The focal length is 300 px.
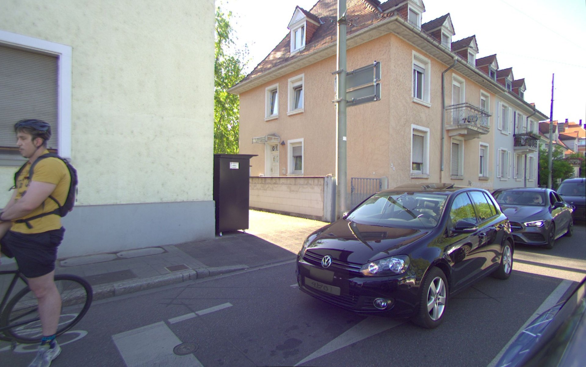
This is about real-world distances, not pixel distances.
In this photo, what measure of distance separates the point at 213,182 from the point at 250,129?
13.2 m

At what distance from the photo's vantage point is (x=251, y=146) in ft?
64.9

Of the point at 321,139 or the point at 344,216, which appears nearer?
the point at 344,216

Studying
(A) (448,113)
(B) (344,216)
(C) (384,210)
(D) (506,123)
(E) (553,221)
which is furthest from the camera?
(D) (506,123)

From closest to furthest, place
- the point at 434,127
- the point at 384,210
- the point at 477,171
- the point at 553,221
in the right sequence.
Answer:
the point at 384,210, the point at 553,221, the point at 434,127, the point at 477,171

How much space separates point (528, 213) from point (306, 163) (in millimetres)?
10021

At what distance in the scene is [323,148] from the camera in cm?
1486

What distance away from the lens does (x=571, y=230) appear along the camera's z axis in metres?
8.82

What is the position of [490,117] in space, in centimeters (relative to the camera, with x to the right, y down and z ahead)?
(1305, -388, 1962)

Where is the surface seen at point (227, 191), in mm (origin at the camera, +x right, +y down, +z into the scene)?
(-1513, 270, 7474)

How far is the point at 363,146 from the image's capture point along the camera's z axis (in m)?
13.1

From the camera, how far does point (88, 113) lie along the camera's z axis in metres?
5.61

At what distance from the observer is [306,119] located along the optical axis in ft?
51.7

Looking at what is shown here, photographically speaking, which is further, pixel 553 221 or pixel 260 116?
pixel 260 116

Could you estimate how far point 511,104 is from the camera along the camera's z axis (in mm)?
22272

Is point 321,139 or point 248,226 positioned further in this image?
point 321,139

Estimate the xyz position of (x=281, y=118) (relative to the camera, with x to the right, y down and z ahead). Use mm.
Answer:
(-415, -3395, 17355)

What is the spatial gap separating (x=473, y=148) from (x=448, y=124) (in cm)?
370

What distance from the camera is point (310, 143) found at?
1562cm

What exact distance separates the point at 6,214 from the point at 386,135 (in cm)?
1178

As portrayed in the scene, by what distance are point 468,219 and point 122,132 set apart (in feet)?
20.3

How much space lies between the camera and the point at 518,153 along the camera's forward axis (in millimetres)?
23522

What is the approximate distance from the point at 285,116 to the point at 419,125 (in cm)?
712
